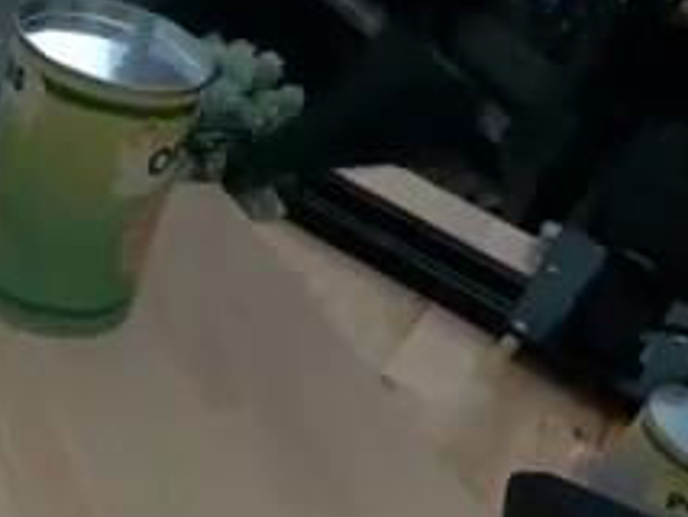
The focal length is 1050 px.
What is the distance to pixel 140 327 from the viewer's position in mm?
384

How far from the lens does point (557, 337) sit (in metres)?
0.770

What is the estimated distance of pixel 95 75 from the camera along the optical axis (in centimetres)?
30.7

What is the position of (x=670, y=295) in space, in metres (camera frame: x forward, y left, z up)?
(0.748, -0.213, -0.027)

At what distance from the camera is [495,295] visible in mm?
800

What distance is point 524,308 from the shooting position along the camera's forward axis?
2.572 ft

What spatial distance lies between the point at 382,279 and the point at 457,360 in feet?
0.290

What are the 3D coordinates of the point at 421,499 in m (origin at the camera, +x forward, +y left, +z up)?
(0.372, -0.026, -0.085)

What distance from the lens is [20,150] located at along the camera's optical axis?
325 mm

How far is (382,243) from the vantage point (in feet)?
2.626

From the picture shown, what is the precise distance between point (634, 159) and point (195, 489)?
1.533ft

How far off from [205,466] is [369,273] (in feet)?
1.510

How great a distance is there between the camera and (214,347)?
0.393 meters

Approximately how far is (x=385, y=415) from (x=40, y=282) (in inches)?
5.55

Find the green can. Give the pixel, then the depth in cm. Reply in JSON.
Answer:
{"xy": [79, 166], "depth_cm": 32.3}
